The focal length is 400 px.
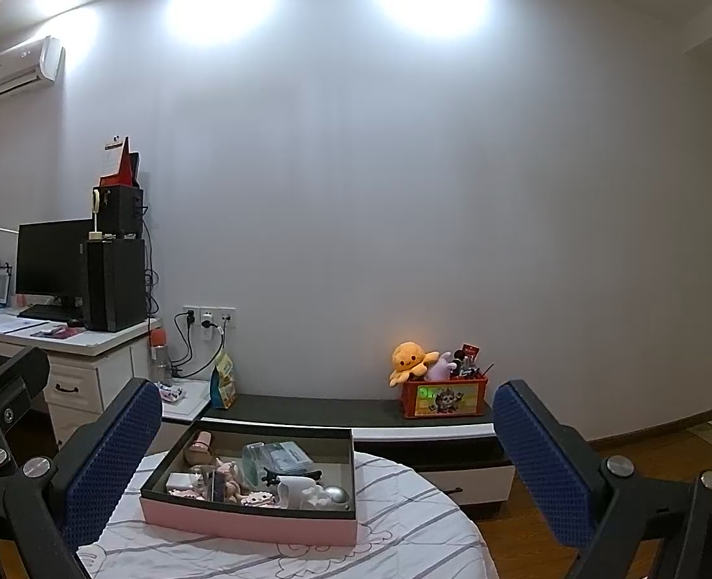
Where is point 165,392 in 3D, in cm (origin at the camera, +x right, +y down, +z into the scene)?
(-74.7, 41.9, 141.7)

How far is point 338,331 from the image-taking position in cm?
166.1

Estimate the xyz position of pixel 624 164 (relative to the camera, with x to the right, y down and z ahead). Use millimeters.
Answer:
(1386, -609, 1620)

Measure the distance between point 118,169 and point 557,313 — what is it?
1996 mm

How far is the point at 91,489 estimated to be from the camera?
0.072m

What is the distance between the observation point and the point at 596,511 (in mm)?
70

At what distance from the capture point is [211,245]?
5.292ft

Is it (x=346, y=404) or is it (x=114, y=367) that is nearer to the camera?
(x=114, y=367)

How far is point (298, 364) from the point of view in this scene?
167.1 cm

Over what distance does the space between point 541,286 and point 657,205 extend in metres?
0.893

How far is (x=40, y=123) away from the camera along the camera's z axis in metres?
1.534

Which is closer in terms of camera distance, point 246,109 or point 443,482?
point 443,482

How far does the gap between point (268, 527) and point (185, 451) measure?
230 millimetres

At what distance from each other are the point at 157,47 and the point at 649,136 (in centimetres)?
262.0

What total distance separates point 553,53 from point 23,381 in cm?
221.1

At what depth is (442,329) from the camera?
65.80 inches

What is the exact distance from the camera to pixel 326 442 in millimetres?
634

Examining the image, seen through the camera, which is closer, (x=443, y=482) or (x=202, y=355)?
(x=443, y=482)

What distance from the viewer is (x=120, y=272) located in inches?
53.78

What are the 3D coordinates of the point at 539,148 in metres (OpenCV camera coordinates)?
(0.853, -0.631, 1.608)

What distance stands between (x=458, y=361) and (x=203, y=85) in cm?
165.6
